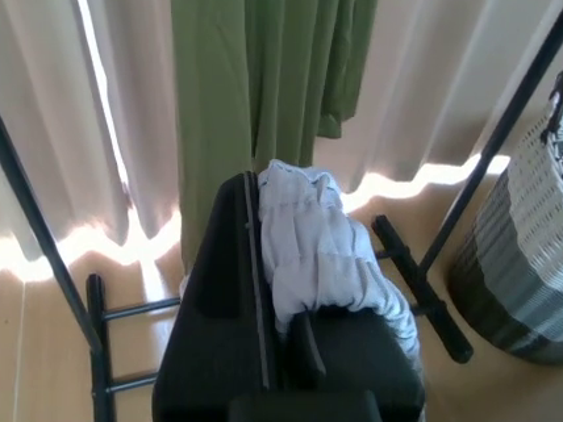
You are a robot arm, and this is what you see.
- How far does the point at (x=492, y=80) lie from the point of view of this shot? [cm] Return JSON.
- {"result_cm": 99.6}
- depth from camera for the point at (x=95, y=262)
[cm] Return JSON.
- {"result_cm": 95.9}
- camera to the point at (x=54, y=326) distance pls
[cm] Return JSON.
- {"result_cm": 86.9}
